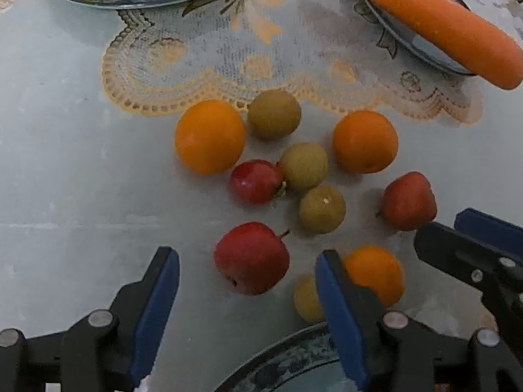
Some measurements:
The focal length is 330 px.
Input: teleop here, will the red apple at column 251, row 256 fit between the pads at 7 cm open? True or false?
Output: true
Input: Ignore everything else; how wide is the small red fruit at column 257, row 179? Report lengths in cm. Just the number.
Output: 2.3
Input: Please report the distance between the lens and the small red fruit at column 257, row 179. Report lengths in cm. Just the number.
Output: 15.3
